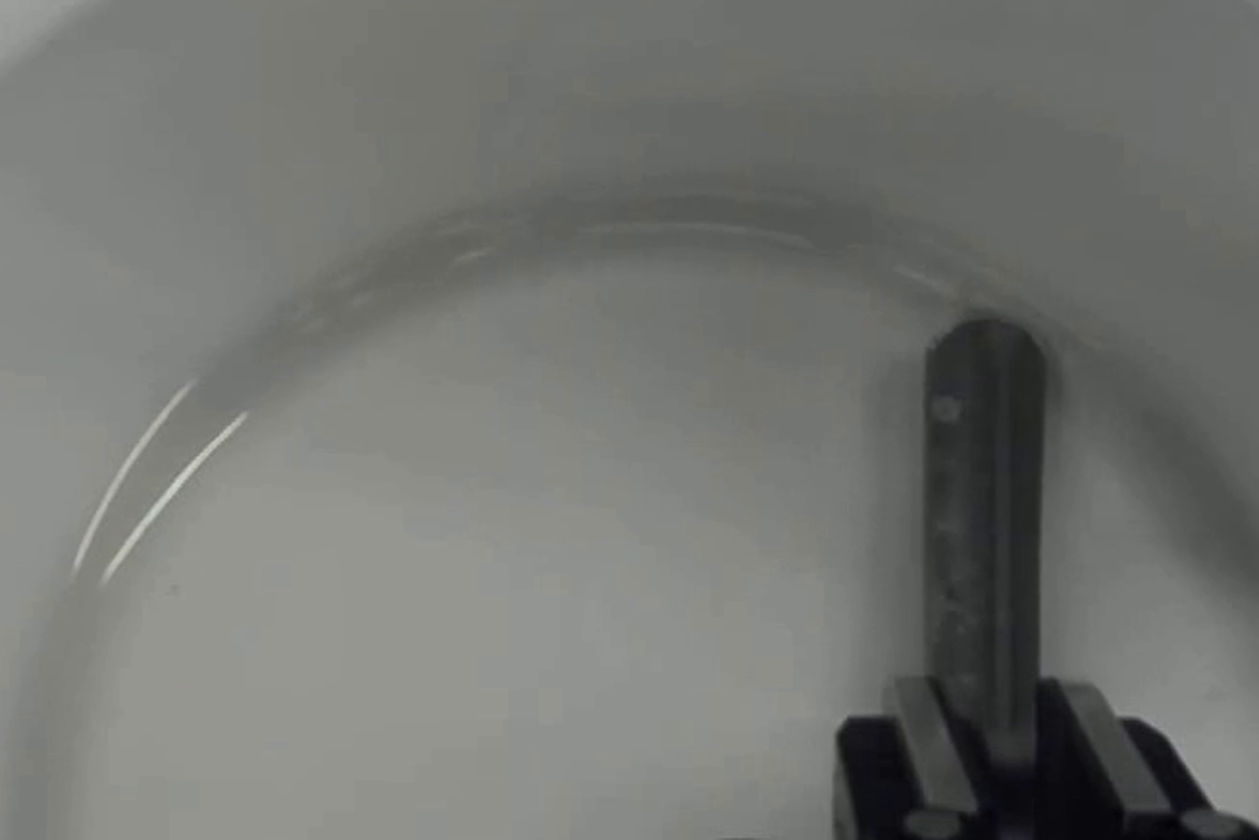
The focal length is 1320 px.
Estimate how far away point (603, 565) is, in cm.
18.1
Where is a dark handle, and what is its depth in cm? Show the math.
Location: (984, 515)
Edges: (923, 540), (1040, 540)
Apparent size = 1040 − 923 = 117 px
Real size ≈ 1.5 cm
Distance from the camera = focal length × real size ÷ apparent size = 1320 × 1.5 ÷ 117 = 16.9 cm
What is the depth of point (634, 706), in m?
0.182
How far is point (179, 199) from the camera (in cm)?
17.1
